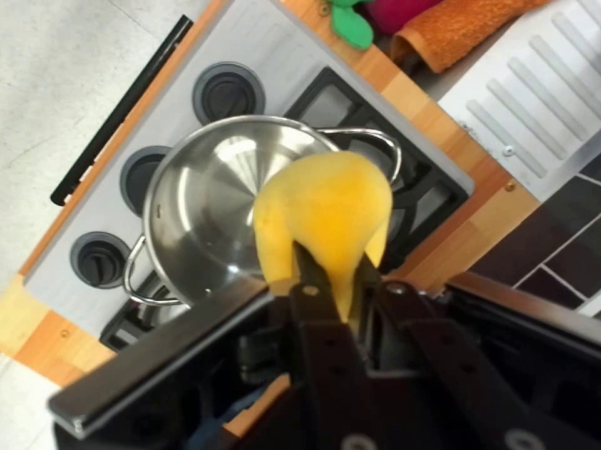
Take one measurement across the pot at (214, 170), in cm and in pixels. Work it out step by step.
Real size ≈ 18.7 cm
Opposite edges: (123, 280), (334, 128)
Apparent size = √((334 − 123)² + (280 − 128)²) = 260 px
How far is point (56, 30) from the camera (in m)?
0.94
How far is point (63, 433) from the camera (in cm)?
8.3
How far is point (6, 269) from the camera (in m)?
1.18
